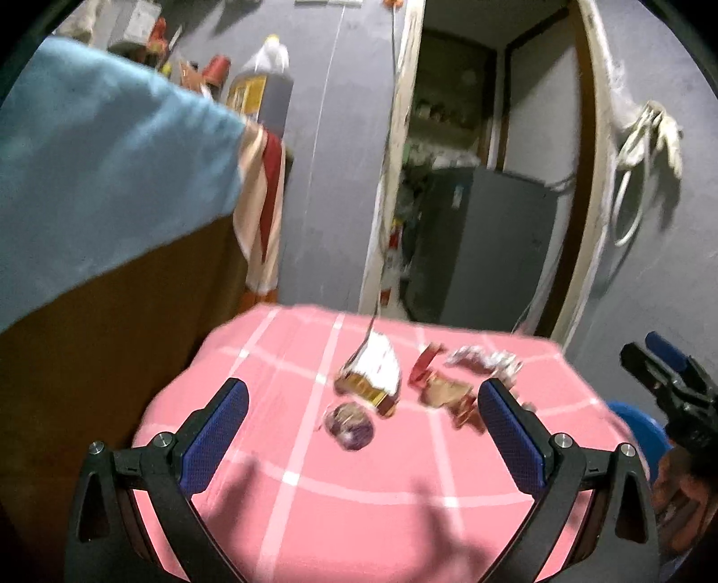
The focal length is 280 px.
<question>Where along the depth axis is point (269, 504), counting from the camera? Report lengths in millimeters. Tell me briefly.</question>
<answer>119 millimeters, roughly.</answer>
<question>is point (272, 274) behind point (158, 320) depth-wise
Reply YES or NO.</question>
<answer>YES.</answer>
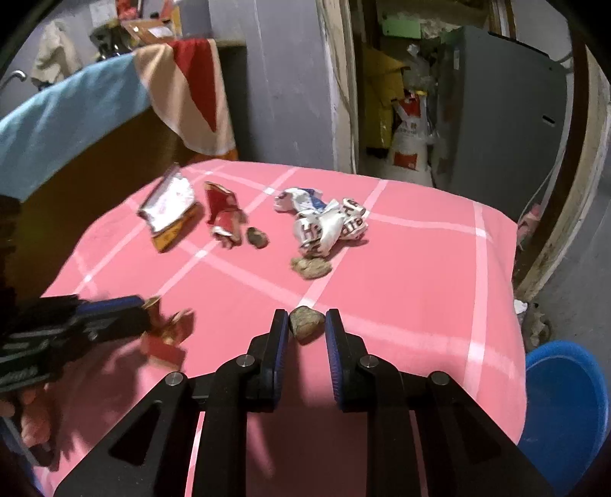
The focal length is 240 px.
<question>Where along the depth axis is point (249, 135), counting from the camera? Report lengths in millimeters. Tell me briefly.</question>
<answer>602 millimeters, roughly.</answer>
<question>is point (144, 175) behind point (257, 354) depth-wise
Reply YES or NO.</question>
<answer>YES.</answer>
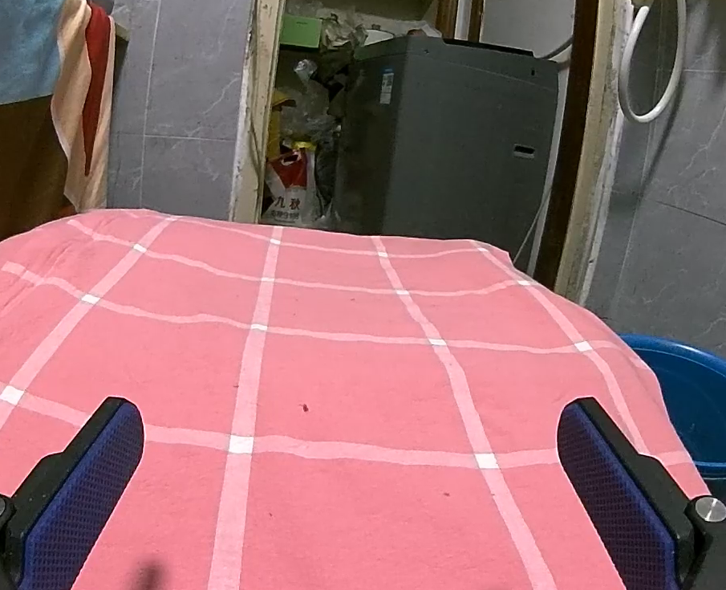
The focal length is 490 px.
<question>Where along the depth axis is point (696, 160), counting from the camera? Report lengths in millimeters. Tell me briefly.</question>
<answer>796 millimeters, roughly.</answer>
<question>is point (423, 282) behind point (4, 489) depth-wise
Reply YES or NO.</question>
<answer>YES.</answer>
